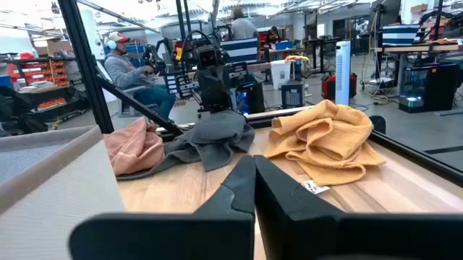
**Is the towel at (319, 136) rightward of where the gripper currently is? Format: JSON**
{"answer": true}

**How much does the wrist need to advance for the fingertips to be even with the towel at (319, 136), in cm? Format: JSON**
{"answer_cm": 34.9}

